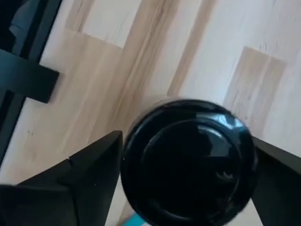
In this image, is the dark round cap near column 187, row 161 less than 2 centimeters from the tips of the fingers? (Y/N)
N
